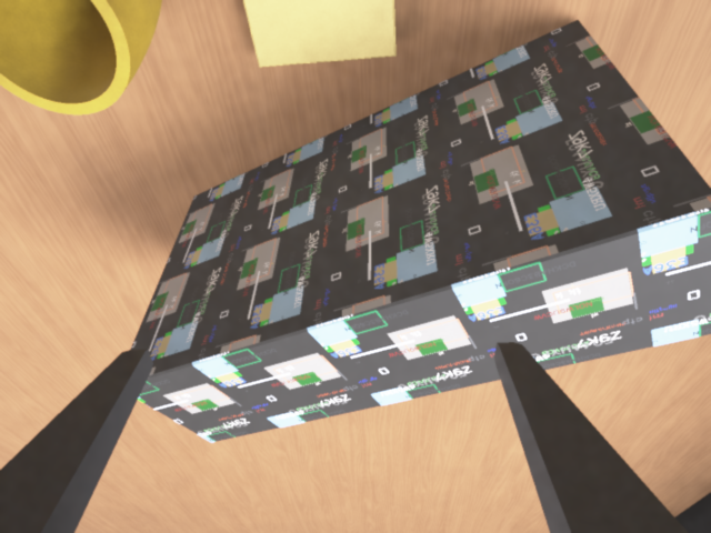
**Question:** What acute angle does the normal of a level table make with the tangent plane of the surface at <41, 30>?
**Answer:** 7 degrees

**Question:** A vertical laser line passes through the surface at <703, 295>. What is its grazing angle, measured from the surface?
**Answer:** 90 degrees

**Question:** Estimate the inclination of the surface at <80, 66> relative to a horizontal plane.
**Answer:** 84 degrees

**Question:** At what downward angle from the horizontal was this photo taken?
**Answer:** 43 degrees

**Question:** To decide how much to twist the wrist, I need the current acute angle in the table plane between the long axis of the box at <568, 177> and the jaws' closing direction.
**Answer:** 26 degrees

